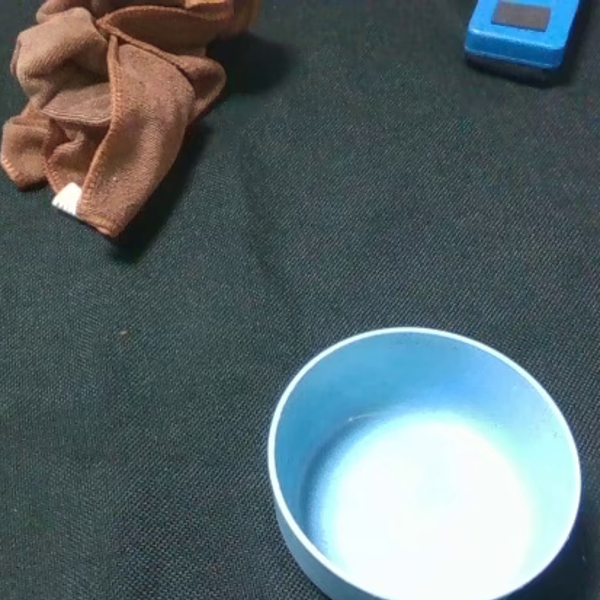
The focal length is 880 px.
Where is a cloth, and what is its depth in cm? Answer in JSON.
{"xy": [118, 76], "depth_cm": 44.7}
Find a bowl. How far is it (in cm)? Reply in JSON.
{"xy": [424, 468], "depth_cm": 37.7}
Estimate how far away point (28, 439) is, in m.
0.399
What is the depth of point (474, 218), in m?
0.457
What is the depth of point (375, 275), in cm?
44.0
